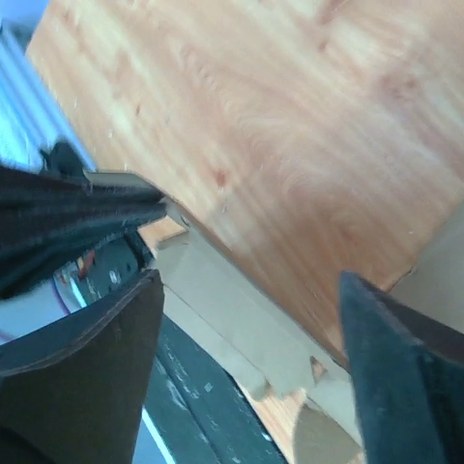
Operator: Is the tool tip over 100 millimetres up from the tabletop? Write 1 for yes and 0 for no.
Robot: 1
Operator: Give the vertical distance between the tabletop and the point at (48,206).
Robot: 225 millimetres
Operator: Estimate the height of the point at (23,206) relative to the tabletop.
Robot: 232 millimetres
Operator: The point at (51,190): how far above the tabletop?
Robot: 222 millimetres
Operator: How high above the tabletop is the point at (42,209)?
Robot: 227 millimetres
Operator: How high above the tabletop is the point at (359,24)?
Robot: 0 millimetres
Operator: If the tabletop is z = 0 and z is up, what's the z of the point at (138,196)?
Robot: 188 millimetres
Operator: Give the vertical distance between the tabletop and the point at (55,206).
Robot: 223 millimetres
